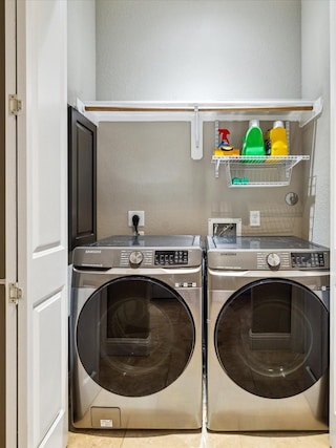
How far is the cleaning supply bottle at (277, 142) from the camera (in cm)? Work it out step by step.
Edge pixels: (276, 120), (278, 160)
Physical size ~ 24.0 cm
Apparent size = sqrt((278 - 276)**2 + (160 - 120)**2) = 40 px
Focal length ~ 350 px
Depth = focal length * physical size / apparent size = 350 * 24.0 / 40 = 210.0 cm
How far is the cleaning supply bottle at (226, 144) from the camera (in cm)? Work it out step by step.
Edge pixels: (226, 128), (226, 156)
Physical size ~ 17.6 cm
Apparent size = 156 - 128 = 28 px
Depth = focal length * physical size / apparent size = 350 * 17.6 / 28 = 220.0 cm
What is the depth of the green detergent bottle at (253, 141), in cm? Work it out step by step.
Edge pixels: (253, 119), (253, 162)
Physical size ~ 26.0 cm
Apparent size = 162 - 119 = 43 px
Depth = focal length * physical size / apparent size = 350 * 26.0 / 43 = 211.6 cm
